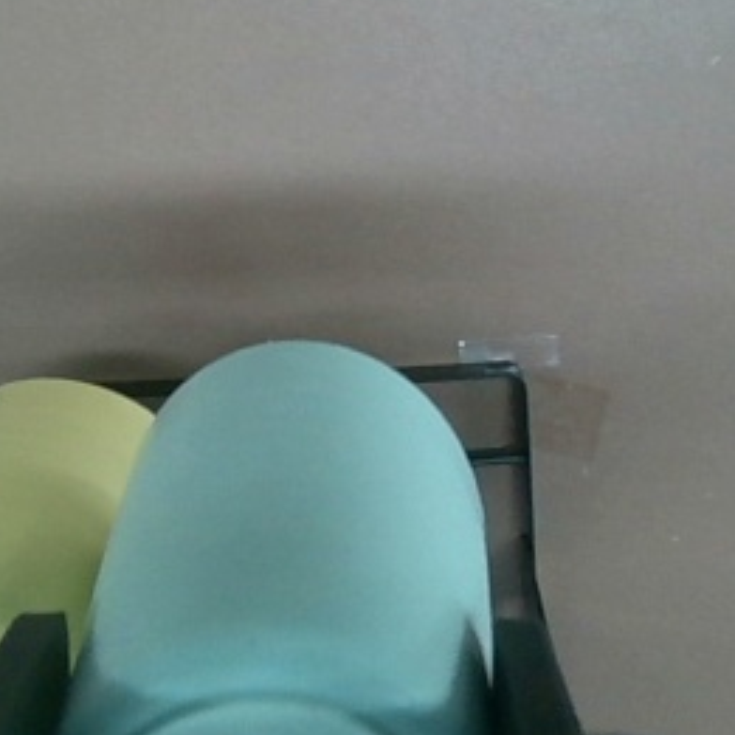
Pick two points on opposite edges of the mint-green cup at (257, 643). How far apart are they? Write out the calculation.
Physical span ≈ 5.4 cm
Edges: (88, 643), (494, 643)
Span in the image = 494 - 88 = 406 px
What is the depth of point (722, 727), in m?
0.355
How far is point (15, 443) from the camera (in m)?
0.230
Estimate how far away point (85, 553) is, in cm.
20.7
